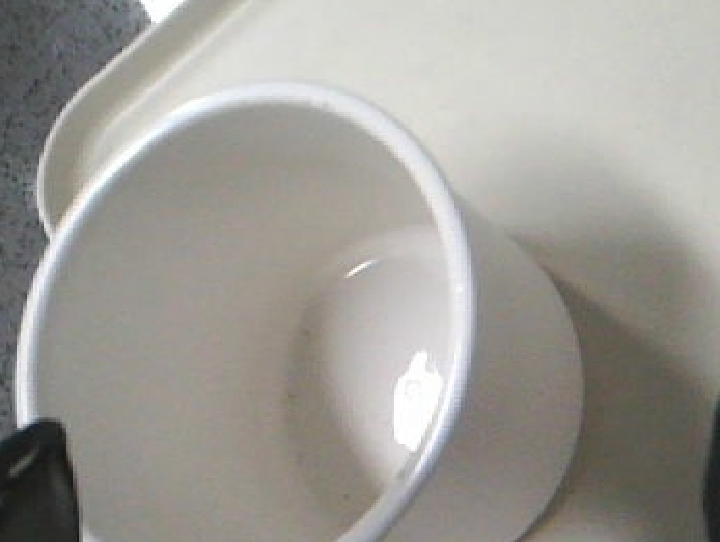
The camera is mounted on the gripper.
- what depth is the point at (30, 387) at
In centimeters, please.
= 20.0
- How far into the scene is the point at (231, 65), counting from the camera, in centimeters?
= 31.8
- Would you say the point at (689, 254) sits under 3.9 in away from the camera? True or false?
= false
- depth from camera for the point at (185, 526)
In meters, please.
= 0.209
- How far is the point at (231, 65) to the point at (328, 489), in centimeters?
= 13.6
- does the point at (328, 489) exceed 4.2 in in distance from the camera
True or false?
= true
